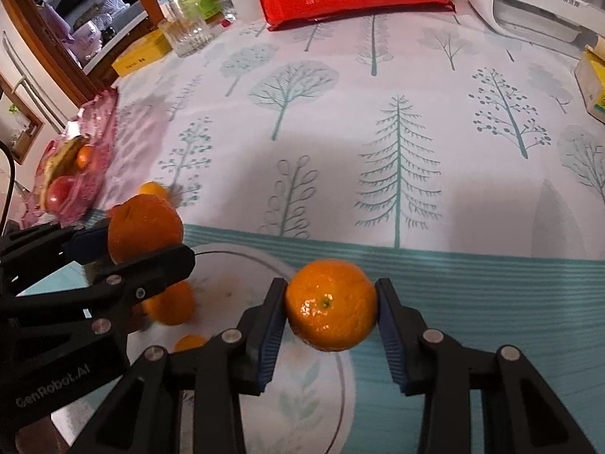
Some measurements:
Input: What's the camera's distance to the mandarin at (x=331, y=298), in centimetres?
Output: Maybe 9.8 cm.
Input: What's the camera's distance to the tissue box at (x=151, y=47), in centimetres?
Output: Maybe 38.7 cm.
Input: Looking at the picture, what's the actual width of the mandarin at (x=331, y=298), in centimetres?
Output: I'd say 3.7 cm.
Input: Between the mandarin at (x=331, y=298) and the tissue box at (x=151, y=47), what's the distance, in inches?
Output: Best guess: 24.2 in.
